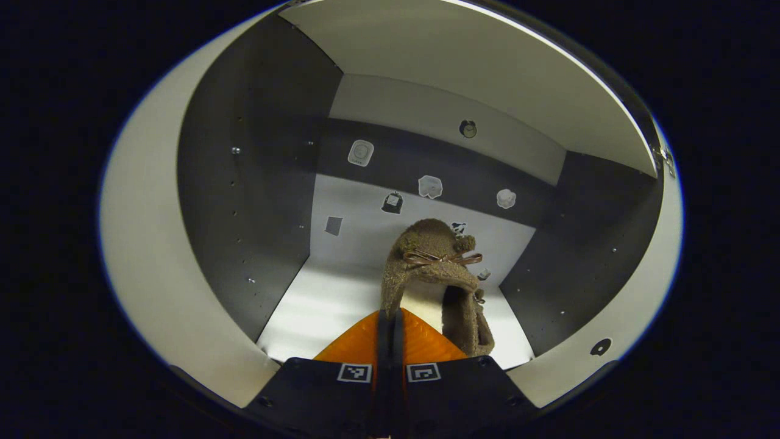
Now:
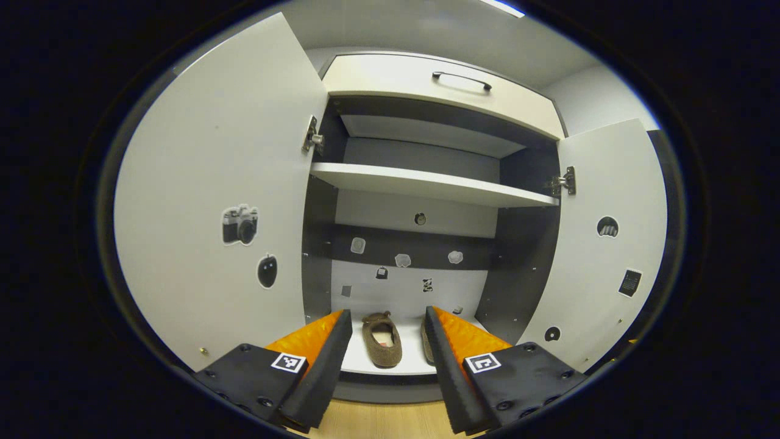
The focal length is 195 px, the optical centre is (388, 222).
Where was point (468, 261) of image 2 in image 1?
[519, 210]
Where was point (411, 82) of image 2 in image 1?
out of view
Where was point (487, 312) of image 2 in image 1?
[520, 287]
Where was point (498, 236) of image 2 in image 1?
[560, 185]
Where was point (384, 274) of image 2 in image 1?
[395, 205]
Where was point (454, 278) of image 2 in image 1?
[494, 230]
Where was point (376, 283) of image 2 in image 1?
[382, 219]
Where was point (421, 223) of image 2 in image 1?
[468, 135]
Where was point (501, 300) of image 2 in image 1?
[548, 276]
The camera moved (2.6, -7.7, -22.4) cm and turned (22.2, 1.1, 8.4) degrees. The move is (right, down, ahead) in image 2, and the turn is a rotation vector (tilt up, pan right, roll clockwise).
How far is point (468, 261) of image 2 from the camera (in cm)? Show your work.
In image 1: (519, 210)
Lens distortion: too large to triangulate
Depth by eye ≈ 58.6 cm
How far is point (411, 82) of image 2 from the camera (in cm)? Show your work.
In image 1: out of view, so can't triangulate
Depth by eye ≈ 26.1 cm
